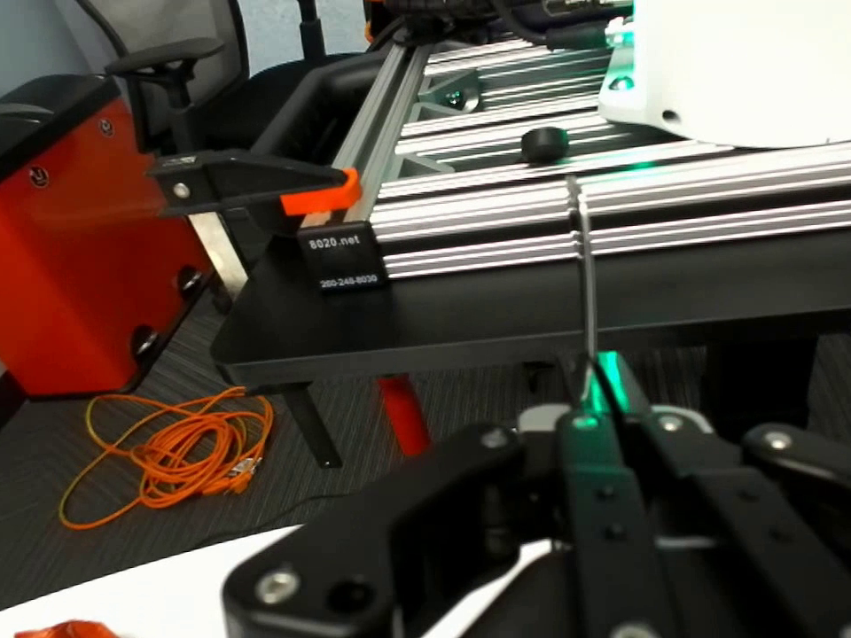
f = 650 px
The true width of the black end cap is 3.8 centimeters.
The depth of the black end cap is 32.7 centimeters.
